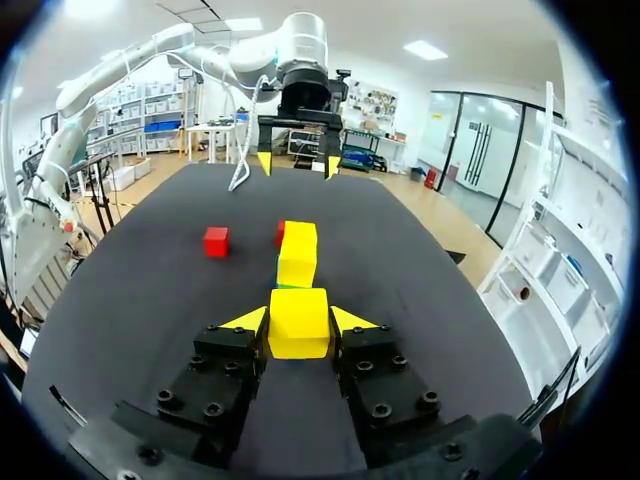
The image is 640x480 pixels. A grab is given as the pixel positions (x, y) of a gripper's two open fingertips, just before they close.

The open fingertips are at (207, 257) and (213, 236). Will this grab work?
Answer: Yes

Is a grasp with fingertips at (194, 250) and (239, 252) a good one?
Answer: Yes

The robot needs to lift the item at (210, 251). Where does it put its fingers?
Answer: [[200, 245], [235, 246]]

